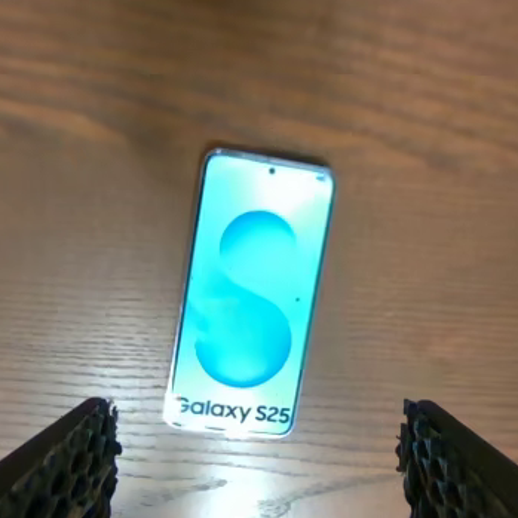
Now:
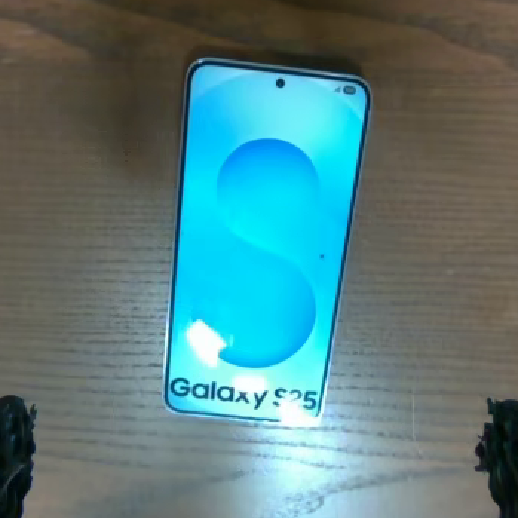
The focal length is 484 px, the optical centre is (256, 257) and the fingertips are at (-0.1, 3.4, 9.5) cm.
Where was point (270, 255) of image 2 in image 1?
[258, 297]
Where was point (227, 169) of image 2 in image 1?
[229, 232]
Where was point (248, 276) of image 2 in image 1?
[241, 314]
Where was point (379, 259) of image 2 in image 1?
[337, 303]
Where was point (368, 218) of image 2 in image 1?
[330, 272]
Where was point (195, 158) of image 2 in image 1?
[205, 222]
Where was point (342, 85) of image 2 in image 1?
[315, 175]
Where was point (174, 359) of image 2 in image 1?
[178, 381]
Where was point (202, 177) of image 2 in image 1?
[210, 236]
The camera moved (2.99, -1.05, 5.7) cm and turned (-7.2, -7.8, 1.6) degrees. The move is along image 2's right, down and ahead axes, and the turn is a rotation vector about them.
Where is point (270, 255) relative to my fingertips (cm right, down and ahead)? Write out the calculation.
Same point in image 1: (258, 297)
Lens distortion: small
With the camera's turn undone = (258, 297) rotated by (7.2, 7.8, -1.6) degrees = (325, 235)
Shift in x = 325 - 270 = 55 px
Pixels from centre = 325 - 256 = 69 px
Depth = (focal length · move right - pixels from centre · move ahead) / shift = (484 · 2.99 - 69 · 5.7) / 55 = (1447.16 - 393.3) / 55 = 1053.86 / 55 = 19.2 cm
Right of the camera = (x - centre x) · depth / focal length = (270 - 256) · 19.2 / 484 = 0.6 cm
Down from the camera = (y - centre y) · depth / focal length = (255 - 257) · 19.2 / 484 = -0.1 cm
Offset = (right, down, depth) - fingertips = (0.6, -0.1, 19.2) - (-0.1, 3.4, 9.5) = (0.7, -3.5, 9.7) cm
Between the fingers? no
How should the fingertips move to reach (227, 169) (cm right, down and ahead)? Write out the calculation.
Same point in image 1: (229, 232)
Lens distortion: small
With the camera's turn undone = (229, 232) rotated by (7.2, 7.8, -1.6) degrees = (294, 170)
Shift in x = 294 - 227 = 67 px
Pixels from centre = 294 - 256 = 38 px
Depth = (focal length · move right - pixels from centre · move ahead) / shift = (484 · 2.99 - 38 · 5.7) / 67 = (1447.16 - 216.6) / 67 = 1230.56 / 67 = 18.4 cm
Right of the camera = (x - centre x) · depth / focal length = (227 - 256) · 18.4 / 484 = -1.1 cm
Down from the camera = (y - centre y) · depth / focal length = (169 - 257) · 18.4 / 484 = -3.3 cm
Offset = (right, down, depth) - fingertips = (-1.1, -3.3, 18.4) - (-0.1, 3.4, 9.5) = (-1.0, -6.7, 8.9) cm
Between the fingers? no
